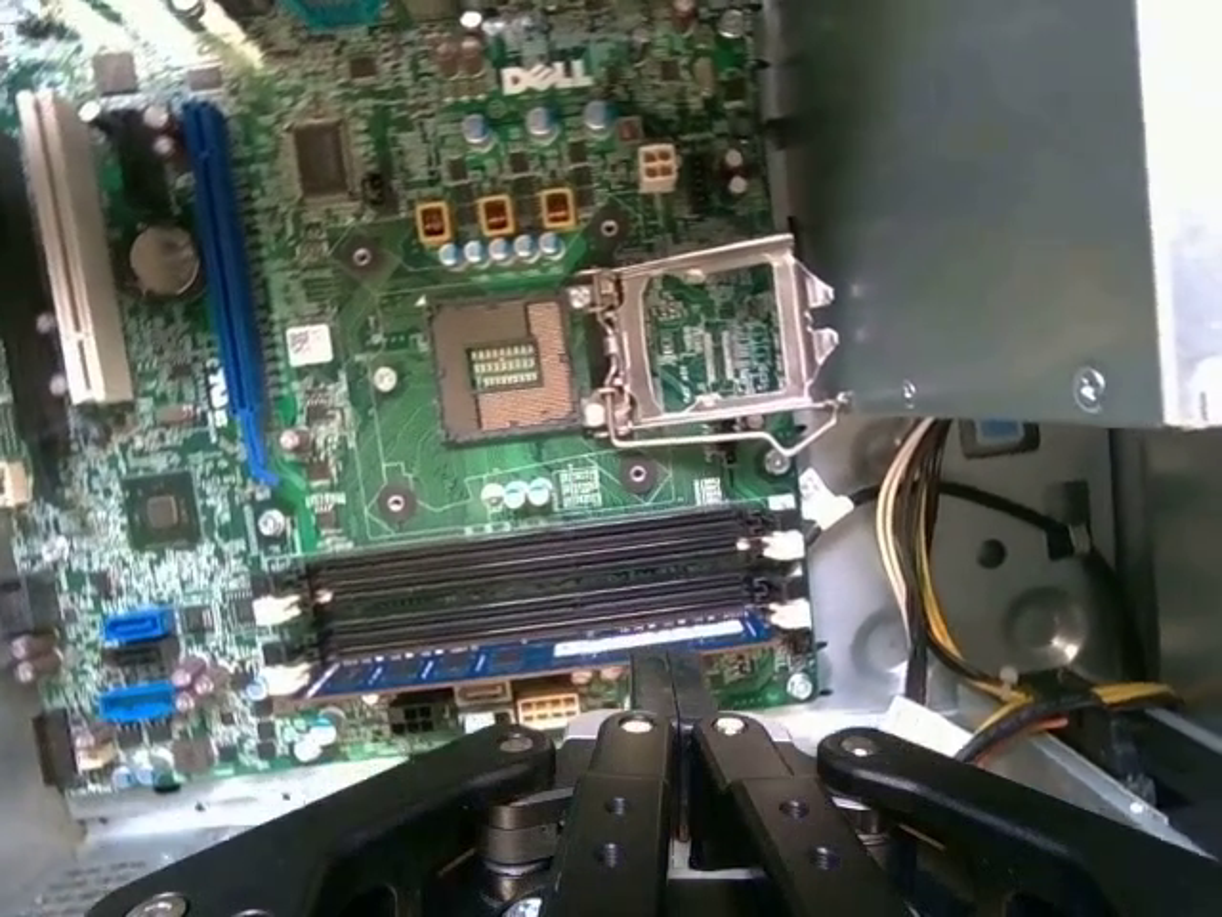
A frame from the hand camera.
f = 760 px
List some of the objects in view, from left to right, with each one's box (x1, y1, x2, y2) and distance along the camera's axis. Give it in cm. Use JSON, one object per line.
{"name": "green computer motherboard", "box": [0, 0, 815, 795], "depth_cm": 23.1}
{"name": "blue RAM module", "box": [97, 680, 174, 724], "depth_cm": 23.3}
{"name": "blue RAM module", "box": [101, 606, 174, 646], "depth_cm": 22.6}
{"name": "blue RAM module", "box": [181, 101, 277, 485], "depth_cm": 21.5}
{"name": "blue RAM module", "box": [304, 613, 775, 699], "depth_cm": 21.3}
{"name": "black yellow cable bundle", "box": [876, 420, 1174, 762], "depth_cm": 23.4}

